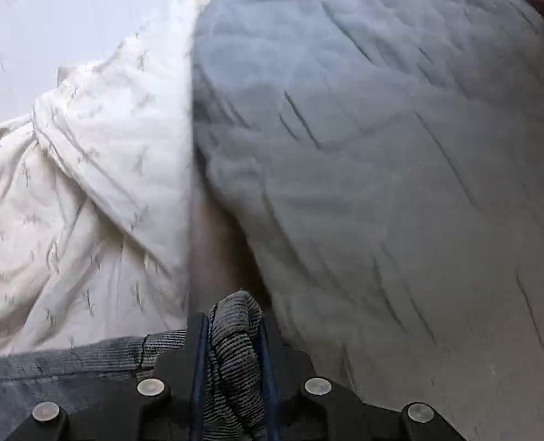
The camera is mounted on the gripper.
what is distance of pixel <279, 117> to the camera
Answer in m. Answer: 0.243 m.
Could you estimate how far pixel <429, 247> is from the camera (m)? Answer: 0.185 m.
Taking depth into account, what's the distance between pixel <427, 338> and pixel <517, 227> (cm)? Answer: 9.4 cm.
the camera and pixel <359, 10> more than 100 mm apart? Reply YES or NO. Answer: YES.
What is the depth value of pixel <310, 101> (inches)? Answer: 9.4 in.
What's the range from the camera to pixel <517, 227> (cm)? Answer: 17.6 cm.
